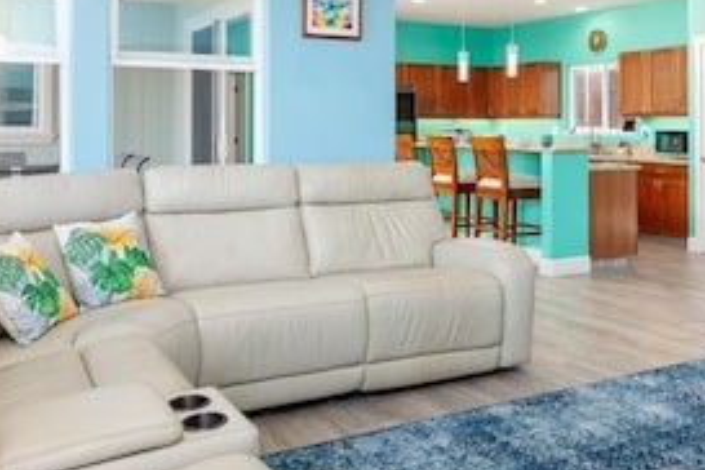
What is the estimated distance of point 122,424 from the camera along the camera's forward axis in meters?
1.80

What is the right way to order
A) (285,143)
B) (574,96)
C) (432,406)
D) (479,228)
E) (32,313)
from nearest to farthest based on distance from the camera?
1. (32,313)
2. (432,406)
3. (285,143)
4. (479,228)
5. (574,96)

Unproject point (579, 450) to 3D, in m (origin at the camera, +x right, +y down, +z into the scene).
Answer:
(0.84, 0.77, 2.91)

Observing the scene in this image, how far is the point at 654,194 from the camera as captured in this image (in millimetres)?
7985

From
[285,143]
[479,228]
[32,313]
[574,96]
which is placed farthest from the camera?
[574,96]

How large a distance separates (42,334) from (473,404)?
176 cm

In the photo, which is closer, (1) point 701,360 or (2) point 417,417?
(2) point 417,417

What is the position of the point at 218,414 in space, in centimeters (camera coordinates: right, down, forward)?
(-33, 43, 202)

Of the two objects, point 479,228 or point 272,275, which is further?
point 479,228

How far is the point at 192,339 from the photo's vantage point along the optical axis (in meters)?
3.09

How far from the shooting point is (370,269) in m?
3.95

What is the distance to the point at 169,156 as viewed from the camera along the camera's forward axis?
453cm

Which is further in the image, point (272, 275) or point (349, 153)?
point (349, 153)

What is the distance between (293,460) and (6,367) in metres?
1.02

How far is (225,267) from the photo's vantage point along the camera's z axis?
366 centimetres

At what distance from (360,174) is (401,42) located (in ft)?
22.0

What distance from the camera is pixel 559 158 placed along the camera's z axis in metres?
5.90

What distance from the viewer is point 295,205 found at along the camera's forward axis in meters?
3.99

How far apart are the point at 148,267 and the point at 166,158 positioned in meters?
1.30

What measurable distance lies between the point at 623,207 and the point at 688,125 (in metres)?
2.08

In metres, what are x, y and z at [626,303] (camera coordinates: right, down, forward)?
(1.85, 0.44, 5.21)

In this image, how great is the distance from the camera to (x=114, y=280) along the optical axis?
3.23 metres

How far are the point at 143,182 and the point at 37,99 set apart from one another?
3.15 feet
